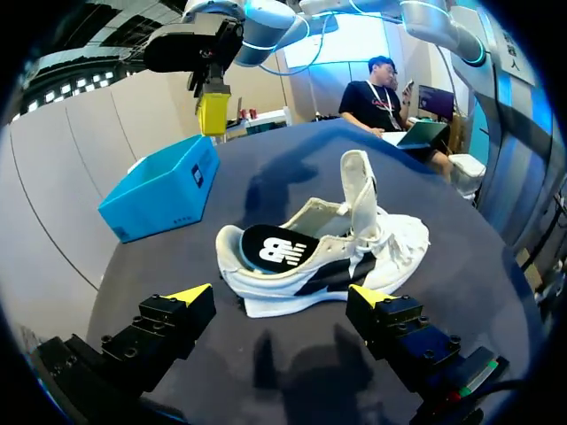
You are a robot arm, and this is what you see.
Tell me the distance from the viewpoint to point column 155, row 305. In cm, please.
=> 6.5 cm.
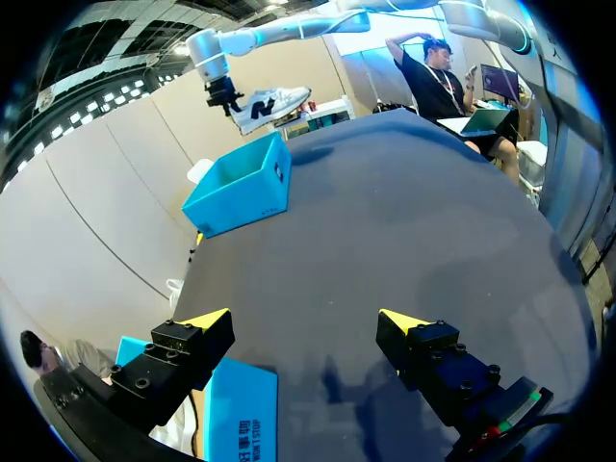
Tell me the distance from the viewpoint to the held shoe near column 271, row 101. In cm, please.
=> 54.6 cm.
